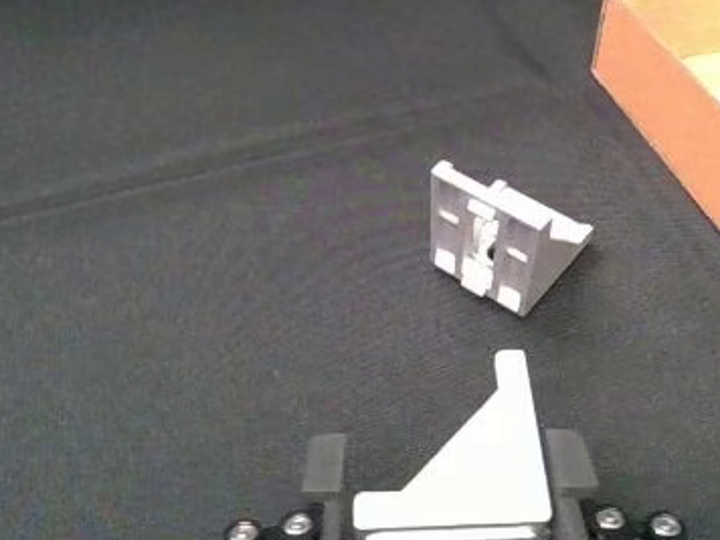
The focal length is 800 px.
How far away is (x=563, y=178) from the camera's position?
267 millimetres

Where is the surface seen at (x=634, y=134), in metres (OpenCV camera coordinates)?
(0.098, -0.049, 0.279)

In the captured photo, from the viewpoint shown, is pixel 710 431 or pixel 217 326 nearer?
pixel 710 431

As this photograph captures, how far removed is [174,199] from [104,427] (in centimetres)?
8.2

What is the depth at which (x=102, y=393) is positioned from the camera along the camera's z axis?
8.73 inches

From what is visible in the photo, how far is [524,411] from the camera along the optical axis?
160 mm

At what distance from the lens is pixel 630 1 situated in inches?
10.73

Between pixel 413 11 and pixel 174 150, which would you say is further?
pixel 413 11

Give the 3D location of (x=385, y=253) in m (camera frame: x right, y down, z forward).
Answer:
(0.008, -0.005, 0.249)

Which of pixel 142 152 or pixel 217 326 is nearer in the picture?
pixel 217 326

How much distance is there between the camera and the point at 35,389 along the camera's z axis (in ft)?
0.73

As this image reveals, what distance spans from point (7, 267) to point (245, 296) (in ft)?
0.25

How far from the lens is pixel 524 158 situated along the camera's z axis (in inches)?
10.74

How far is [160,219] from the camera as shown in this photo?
26.0 centimetres

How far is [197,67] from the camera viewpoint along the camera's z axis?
0.31 m

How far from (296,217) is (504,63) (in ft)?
0.36

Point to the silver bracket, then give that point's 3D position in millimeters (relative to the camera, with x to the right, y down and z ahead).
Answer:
(460,498), at (19, 42, 152)

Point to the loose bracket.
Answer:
(506,243)

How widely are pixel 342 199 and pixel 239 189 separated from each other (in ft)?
0.12
